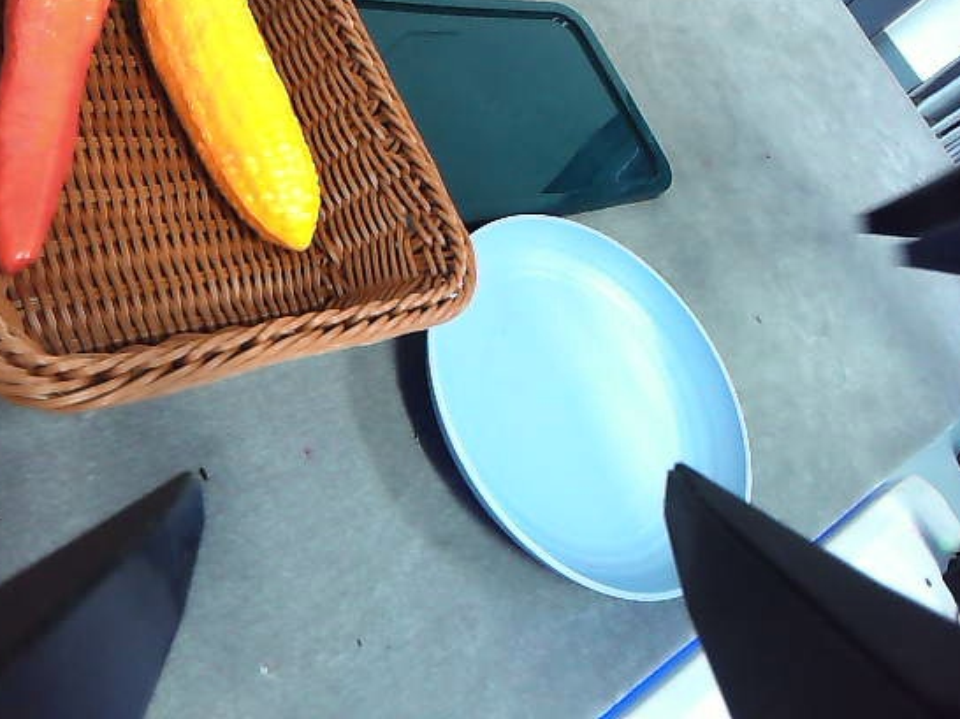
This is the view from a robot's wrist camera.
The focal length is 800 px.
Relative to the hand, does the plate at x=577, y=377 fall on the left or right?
Right
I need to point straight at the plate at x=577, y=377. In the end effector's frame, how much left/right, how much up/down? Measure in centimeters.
Right 7.5cm, then down 12.0cm
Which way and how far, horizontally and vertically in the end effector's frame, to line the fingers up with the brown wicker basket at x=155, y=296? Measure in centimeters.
Left 11.2cm, then down 3.9cm
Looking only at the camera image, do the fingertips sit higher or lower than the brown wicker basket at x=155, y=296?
Lower
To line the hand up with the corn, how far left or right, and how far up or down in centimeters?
Left 8.6cm, then up 3.6cm
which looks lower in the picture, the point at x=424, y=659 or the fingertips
The point at x=424, y=659
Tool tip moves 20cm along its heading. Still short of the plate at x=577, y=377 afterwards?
Yes
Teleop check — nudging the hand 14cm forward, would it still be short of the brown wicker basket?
Yes
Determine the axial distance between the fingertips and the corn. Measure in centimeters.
Approx. 22.8cm
